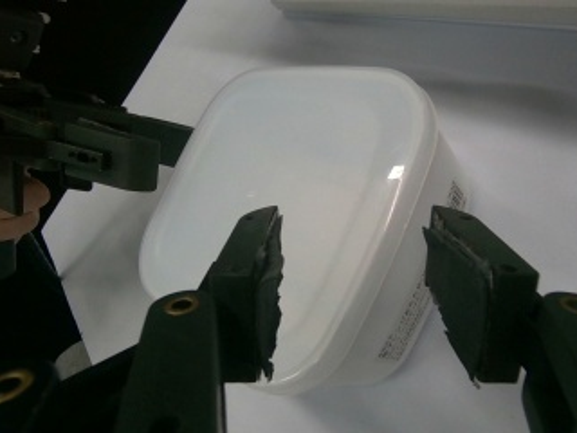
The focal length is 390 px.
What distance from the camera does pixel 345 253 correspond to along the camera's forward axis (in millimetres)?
114

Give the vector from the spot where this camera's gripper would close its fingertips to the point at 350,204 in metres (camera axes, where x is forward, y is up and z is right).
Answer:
(0.008, 0.010, 0.001)

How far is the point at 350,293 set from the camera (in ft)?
0.357

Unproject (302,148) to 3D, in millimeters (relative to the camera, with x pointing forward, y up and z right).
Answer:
(142, 24, 5)

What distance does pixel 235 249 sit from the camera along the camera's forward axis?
3.27 inches

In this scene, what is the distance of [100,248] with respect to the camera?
0.363 m

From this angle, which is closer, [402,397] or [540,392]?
[540,392]

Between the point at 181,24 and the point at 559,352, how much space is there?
46.5cm

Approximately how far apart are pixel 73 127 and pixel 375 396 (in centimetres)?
17.1

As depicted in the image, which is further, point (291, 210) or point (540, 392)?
point (291, 210)

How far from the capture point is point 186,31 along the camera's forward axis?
1.362 ft

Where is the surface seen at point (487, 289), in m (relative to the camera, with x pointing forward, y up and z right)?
(0.068, -0.013, 0.036)

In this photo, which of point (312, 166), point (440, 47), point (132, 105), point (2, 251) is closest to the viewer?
point (312, 166)

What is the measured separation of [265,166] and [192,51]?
0.290 meters

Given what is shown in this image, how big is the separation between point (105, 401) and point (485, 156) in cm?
16.0

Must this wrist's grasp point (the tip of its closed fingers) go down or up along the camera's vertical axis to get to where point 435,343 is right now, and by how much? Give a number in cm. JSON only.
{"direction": "down", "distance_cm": 4.4}

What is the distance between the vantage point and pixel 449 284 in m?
0.084

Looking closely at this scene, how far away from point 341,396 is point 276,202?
9.1cm

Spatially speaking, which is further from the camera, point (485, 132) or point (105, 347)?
point (105, 347)

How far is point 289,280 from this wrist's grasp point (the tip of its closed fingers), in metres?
0.027

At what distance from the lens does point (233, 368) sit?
78mm

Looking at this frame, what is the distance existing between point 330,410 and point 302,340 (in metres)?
0.076

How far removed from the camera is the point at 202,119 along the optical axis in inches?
7.69

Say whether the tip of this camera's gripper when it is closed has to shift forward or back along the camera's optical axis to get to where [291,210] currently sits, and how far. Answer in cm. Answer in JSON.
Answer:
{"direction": "forward", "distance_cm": 2.4}

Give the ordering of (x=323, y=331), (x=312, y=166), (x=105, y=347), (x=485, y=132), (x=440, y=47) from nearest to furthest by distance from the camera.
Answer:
(x=323, y=331), (x=312, y=166), (x=485, y=132), (x=440, y=47), (x=105, y=347)

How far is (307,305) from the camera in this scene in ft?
0.382

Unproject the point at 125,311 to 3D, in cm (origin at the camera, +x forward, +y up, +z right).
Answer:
(30.2, -7.1, -12.1)
